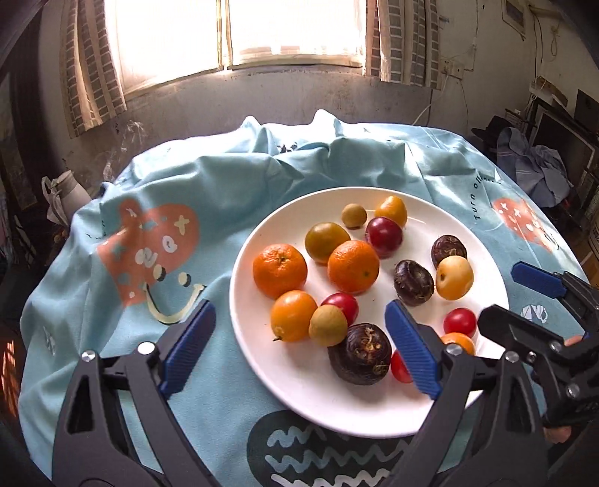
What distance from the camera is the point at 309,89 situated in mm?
793

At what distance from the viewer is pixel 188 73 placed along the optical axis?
646 mm

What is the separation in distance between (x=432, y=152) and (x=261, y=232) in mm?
304

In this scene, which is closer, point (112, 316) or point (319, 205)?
point (112, 316)

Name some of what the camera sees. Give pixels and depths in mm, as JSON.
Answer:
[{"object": "white plate", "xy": [296, 378], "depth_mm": 134}, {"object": "small tan fruit", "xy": [328, 324], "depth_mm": 135}, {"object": "light-blue printed tablecloth", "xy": [157, 210], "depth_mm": 209}]

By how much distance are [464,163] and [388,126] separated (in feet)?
0.76

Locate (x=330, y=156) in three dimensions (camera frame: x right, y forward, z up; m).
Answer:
(0.041, 0.294, 0.110)

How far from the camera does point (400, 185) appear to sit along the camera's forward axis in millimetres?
302

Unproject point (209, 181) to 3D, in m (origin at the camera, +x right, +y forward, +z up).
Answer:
(-0.105, 0.250, 0.066)

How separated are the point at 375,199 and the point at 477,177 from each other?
227mm

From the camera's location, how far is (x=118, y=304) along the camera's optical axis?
170 mm

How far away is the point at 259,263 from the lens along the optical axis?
177mm

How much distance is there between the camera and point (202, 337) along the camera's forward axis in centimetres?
9.3

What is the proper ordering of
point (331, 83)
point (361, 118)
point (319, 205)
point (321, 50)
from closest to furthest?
point (319, 205), point (321, 50), point (331, 83), point (361, 118)

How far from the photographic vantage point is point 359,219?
9.58 inches

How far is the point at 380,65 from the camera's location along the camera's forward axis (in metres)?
0.62

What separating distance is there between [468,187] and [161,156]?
1.983ft

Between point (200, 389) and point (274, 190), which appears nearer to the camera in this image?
point (200, 389)
